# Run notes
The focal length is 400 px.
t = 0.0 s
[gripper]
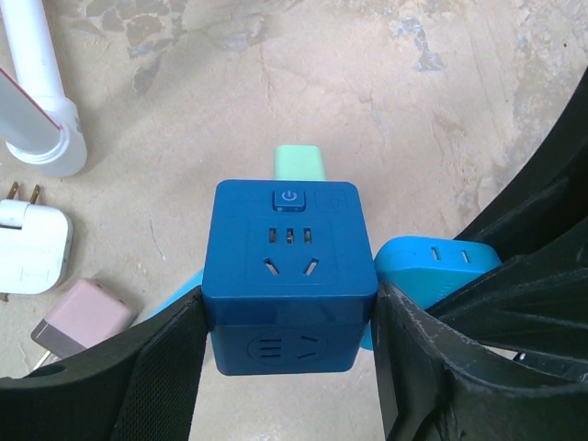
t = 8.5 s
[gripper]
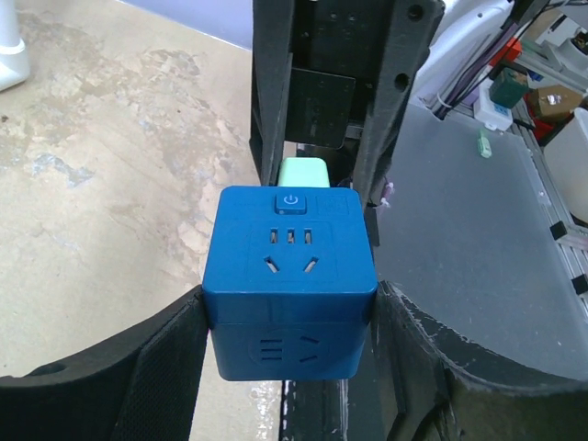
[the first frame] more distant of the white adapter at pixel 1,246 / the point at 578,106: the white adapter at pixel 1,246
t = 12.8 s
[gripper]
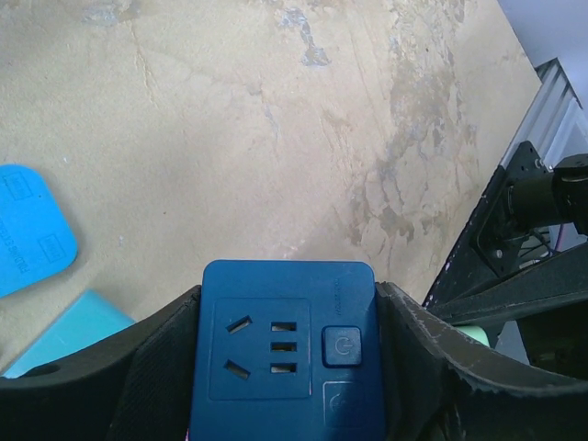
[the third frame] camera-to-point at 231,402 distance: 10.8cm
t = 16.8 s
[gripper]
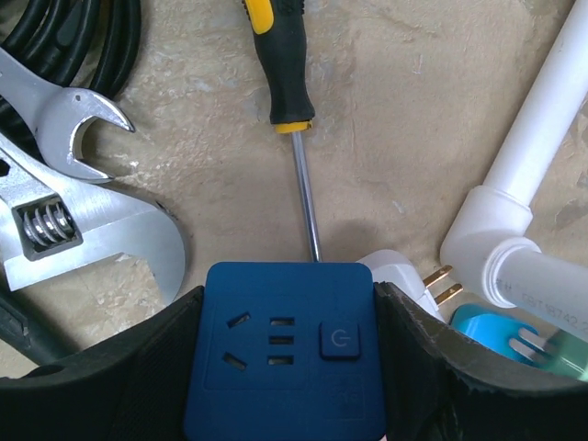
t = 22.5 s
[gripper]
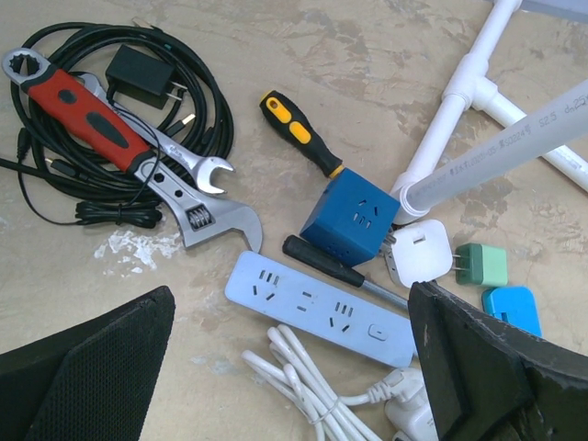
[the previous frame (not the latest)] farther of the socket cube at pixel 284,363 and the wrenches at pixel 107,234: the wrenches
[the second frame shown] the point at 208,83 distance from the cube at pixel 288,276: 53.9cm
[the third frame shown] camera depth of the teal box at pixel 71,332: 19.7cm
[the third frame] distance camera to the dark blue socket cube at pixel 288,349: 11.7cm
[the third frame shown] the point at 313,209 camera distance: 33.7cm
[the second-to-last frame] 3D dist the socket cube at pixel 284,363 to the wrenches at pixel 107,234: 9.4cm
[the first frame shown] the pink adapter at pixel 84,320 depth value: 24.8cm
